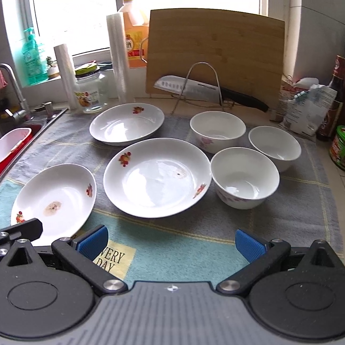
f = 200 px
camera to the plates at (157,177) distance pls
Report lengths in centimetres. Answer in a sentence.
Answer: The distance from the camera to the plates at (157,177) is 35.0 cm.
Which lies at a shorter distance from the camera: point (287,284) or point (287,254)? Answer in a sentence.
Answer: Out of point (287,284) and point (287,254), closest to the camera is point (287,284).
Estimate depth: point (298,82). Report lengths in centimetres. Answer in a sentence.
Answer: The camera is separated from point (298,82) by 42.0 cm.
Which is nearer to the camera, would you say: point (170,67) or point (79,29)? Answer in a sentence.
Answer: Comparing point (170,67) with point (79,29), the nearer to the camera is point (170,67).
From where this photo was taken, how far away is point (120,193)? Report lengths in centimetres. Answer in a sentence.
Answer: The scene depth at point (120,193) is 31.5 cm.
